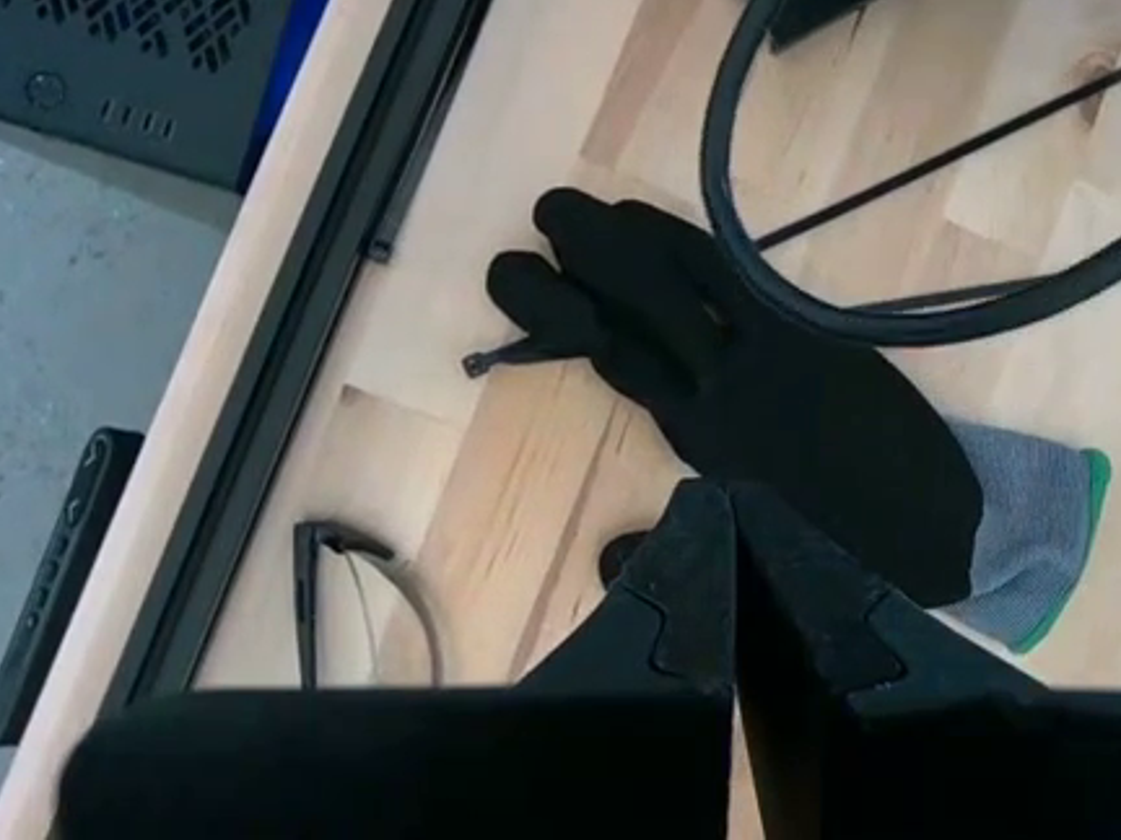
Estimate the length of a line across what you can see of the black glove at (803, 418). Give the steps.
Real size ≈ 18.2 cm
Edge pixels: (555, 256), (975, 530)
Size in the image = sqrt((975 - 555)^2 + (530 - 256)^2) = 501 px
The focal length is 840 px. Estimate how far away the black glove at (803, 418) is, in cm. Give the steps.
Depth = focal length * real size / size in the image = 840 * 18.2 / 501 = 30.5 cm
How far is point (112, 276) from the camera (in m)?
1.03
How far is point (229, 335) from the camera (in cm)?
27.6
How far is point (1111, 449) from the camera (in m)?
0.33
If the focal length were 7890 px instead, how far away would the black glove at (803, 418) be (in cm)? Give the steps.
Depth = focal length * real size / size in the image = 7890 * 18.2 / 501 = 286.6 cm
